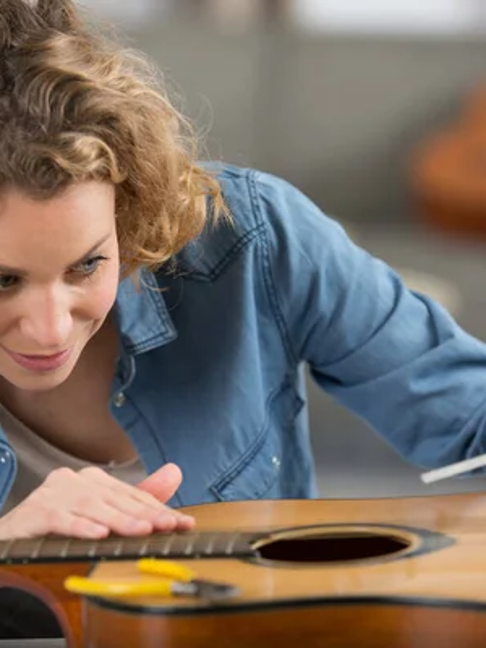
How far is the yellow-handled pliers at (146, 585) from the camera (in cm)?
158.0
